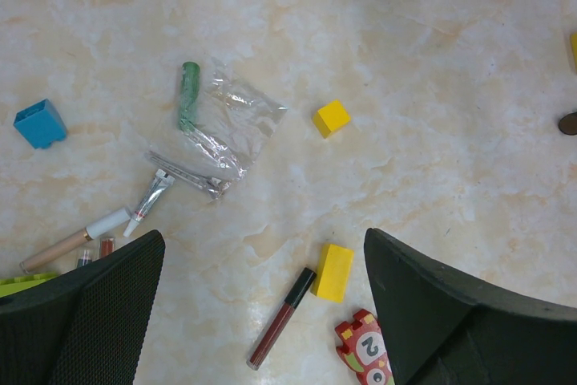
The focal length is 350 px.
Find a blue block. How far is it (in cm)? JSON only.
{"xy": [40, 122], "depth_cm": 31.4}
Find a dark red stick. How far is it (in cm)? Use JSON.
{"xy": [282, 317], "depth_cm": 32.0}
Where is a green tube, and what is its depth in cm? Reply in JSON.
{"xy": [189, 95], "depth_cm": 34.1}
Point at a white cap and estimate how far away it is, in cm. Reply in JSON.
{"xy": [109, 222], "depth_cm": 32.0}
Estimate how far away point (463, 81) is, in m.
0.384
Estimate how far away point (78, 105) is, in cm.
34.6
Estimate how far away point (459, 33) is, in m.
0.393
